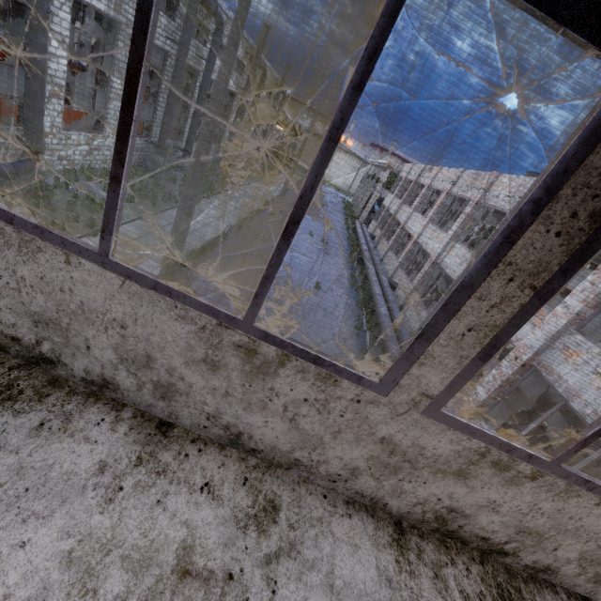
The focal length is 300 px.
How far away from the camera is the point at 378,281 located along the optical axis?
19938 millimetres

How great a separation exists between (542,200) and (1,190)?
15.5 meters

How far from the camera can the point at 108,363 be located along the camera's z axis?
5.35ft

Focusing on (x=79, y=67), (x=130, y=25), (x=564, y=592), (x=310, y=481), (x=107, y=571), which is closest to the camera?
(x=107, y=571)

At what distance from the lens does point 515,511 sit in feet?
5.82

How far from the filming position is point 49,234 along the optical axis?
134cm

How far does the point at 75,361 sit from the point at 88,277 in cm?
56

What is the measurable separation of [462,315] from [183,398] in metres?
1.48

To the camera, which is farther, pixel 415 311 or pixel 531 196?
pixel 415 311

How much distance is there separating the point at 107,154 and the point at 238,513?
2121 centimetres

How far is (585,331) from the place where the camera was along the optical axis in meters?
7.81

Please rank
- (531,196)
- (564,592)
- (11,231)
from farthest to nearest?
(564,592) > (11,231) > (531,196)

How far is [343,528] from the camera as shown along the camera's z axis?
1.72 m

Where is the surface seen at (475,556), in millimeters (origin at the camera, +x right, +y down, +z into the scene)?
(1133, 1656, 1944)

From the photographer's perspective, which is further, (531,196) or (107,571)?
(107,571)

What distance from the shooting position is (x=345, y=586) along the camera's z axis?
1486 millimetres

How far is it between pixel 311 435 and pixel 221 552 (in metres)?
0.66

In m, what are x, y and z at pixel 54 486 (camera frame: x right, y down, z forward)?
(-1.07, 0.81, 1.31)

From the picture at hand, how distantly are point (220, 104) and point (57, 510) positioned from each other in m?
8.49

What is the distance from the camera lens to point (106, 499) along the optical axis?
1.35 meters

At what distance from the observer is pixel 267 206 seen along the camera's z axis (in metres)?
26.6

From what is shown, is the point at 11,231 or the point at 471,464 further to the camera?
the point at 471,464

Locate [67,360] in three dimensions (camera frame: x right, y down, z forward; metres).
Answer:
(-1.28, 0.33, 1.65)
